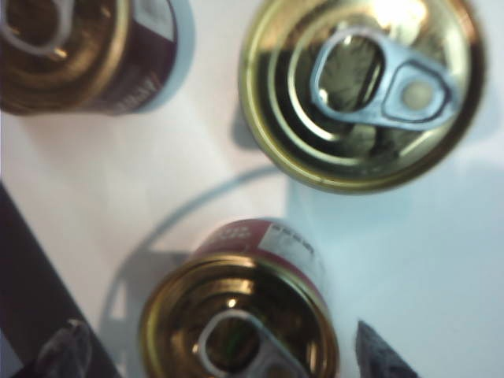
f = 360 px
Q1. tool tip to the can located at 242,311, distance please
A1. around 7 millimeters

